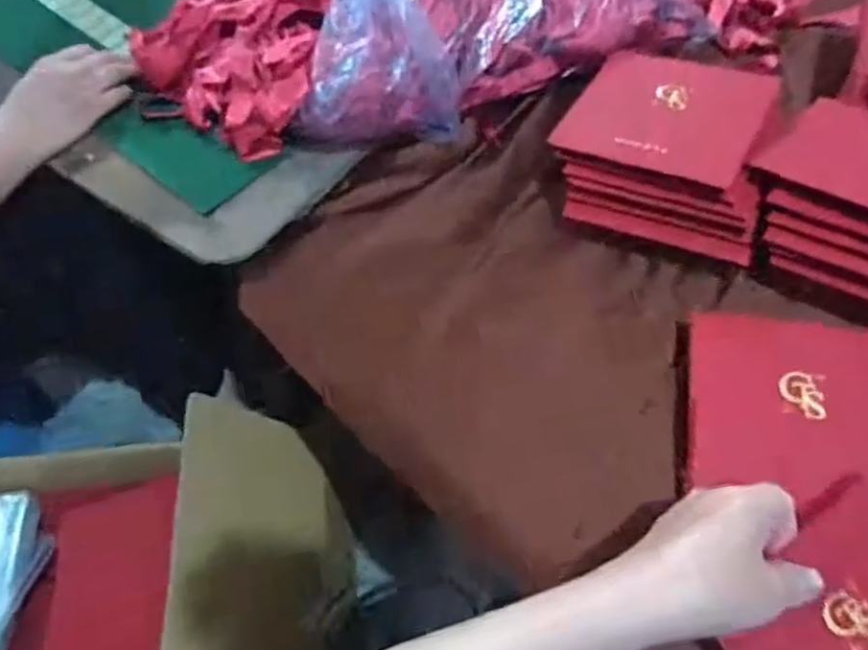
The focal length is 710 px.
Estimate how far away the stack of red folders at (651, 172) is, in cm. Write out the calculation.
Endpoints: (549, 144), (754, 183)
True size ≈ 17.2 cm
Apparent size = √((754 − 549)² + (183 − 144)²) = 209 px
Distance from the camera = focal length × true size / apparent size = 710 × 17.2 / 209 = 58.4 cm
